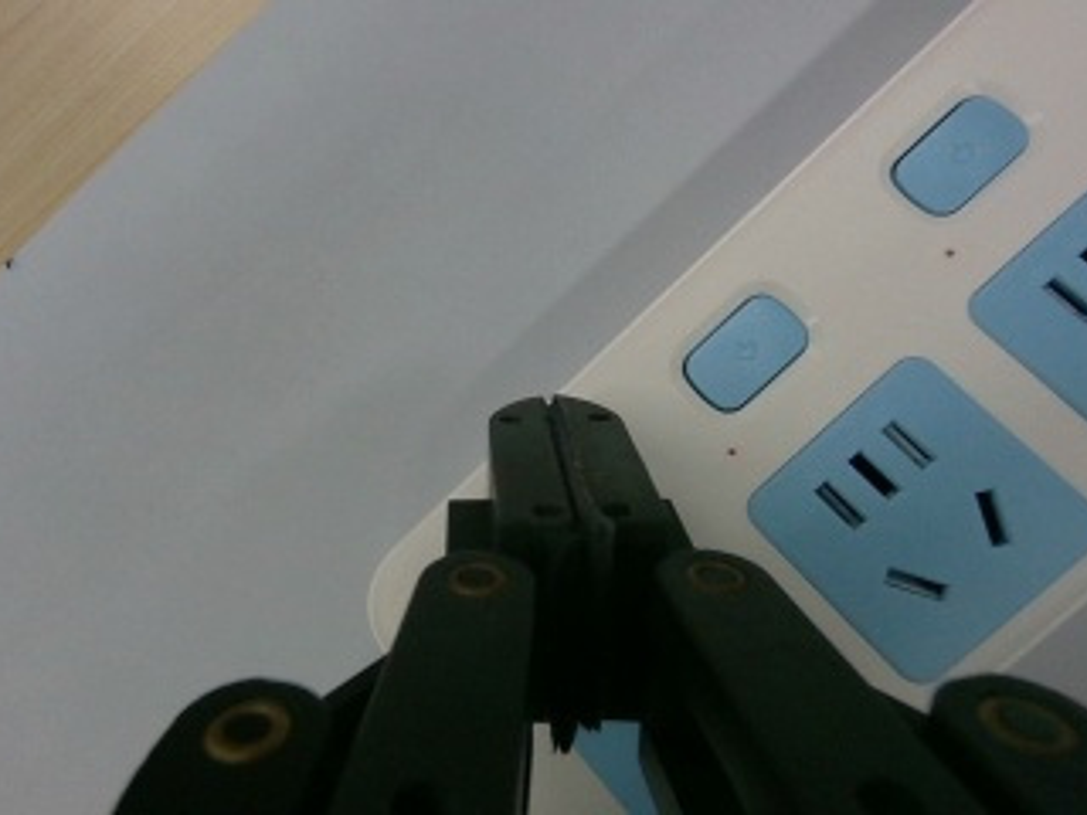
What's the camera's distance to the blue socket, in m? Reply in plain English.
Maybe 0.103 m.
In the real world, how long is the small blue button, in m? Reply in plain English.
Approximately 0.018 m.
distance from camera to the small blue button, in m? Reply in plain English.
The depth is 0.111 m.
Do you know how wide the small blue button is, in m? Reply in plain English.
Roughly 0.011 m.
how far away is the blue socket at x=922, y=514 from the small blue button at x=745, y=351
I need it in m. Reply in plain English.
Looks like 0.033 m.
